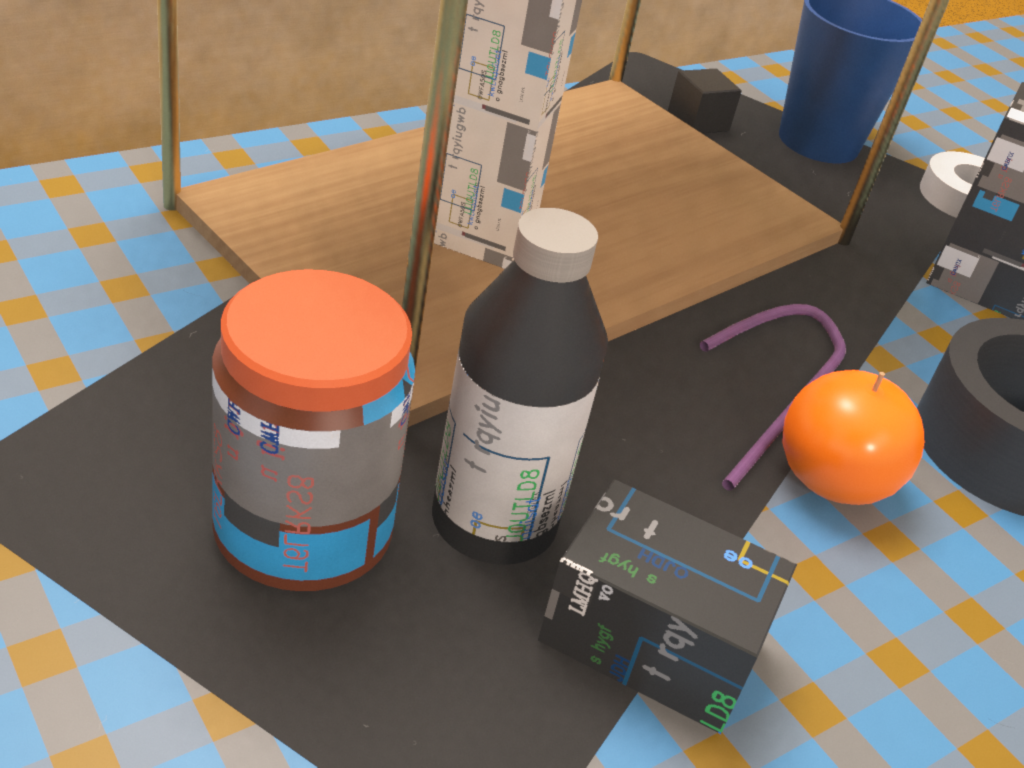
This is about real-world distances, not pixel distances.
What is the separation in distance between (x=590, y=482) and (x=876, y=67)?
407mm

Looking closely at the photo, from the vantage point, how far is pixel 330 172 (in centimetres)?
71.9

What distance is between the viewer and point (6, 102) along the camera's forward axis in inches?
37.36

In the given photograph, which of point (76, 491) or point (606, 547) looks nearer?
point (606, 547)

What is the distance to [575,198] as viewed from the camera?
29.22 inches

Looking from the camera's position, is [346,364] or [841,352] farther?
[841,352]

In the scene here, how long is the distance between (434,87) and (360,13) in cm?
67.4

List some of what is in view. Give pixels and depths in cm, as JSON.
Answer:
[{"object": "cup", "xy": [843, 74], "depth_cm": 80.7}, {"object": "block", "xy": [704, 100], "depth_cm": 84.0}]

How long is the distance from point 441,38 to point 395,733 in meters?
0.26

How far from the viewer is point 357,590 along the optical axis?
49.4 cm

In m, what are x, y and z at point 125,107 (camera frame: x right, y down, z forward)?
(-0.328, -0.234, 1.008)

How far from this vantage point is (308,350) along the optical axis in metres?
0.43

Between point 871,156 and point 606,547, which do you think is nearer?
point 606,547

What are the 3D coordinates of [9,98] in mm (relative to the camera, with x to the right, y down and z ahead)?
(-401, -228, 948)

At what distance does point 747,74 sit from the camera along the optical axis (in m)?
0.95

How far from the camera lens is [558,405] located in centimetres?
46.1

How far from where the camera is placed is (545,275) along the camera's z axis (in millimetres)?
436

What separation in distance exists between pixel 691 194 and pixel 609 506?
1.126 ft
